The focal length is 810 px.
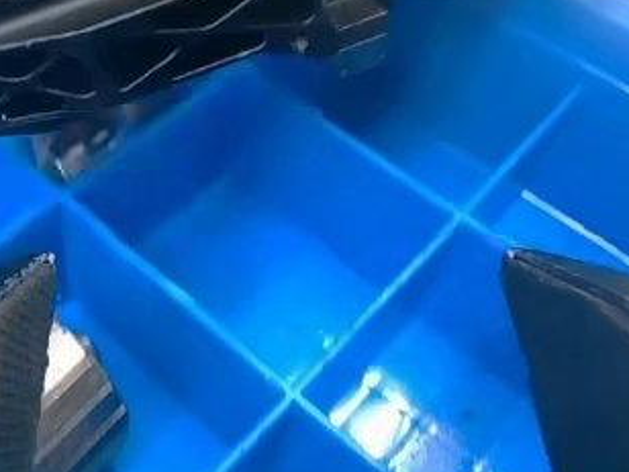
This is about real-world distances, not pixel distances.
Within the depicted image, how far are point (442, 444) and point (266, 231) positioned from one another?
61mm

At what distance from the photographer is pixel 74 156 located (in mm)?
159

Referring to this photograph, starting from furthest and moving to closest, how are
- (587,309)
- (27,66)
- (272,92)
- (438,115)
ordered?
(438,115) > (272,92) > (27,66) > (587,309)

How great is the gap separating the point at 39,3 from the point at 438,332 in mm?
108

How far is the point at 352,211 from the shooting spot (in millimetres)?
177

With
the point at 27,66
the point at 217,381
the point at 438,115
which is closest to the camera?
the point at 27,66

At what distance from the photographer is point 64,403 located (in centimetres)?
13.3

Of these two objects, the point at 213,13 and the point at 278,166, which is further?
the point at 278,166

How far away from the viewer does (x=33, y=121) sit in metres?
0.13

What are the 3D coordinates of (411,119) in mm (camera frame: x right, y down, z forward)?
(25, -31, 218)

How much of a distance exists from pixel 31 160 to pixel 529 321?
101mm

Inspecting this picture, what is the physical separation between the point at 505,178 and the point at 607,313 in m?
0.09

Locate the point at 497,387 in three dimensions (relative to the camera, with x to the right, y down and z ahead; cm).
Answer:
(3.7, 3.2, 17.5)

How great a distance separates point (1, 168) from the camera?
0.16m

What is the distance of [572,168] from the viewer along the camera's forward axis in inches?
7.88

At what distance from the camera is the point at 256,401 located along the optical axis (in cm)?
14.1

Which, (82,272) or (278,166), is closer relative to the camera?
(82,272)

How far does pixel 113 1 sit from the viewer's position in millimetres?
119

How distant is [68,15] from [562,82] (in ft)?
0.39

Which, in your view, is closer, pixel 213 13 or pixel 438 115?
pixel 213 13

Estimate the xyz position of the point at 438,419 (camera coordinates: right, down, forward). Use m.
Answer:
(0.025, 0.038, 0.171)

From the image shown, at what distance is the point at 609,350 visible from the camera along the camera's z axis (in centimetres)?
8.7

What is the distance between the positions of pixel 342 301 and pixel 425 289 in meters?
0.02
